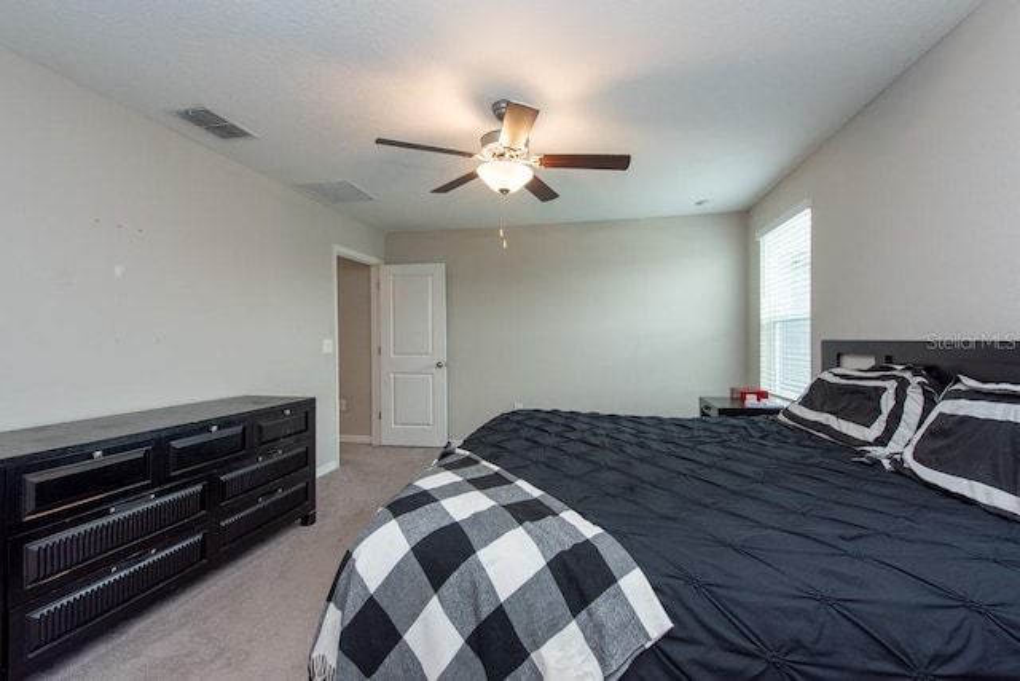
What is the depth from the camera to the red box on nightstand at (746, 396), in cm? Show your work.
Edges: (730, 395), (768, 397)
Actual size across the line of sight ≈ 31.7 cm
Size in the image = √((768 − 730)² + (397 − 395)²) = 38 px
Focal length ≈ 440 px
Depth = focal length × actual size / size in the image = 440 × 31.7 / 38 = 367.1 cm
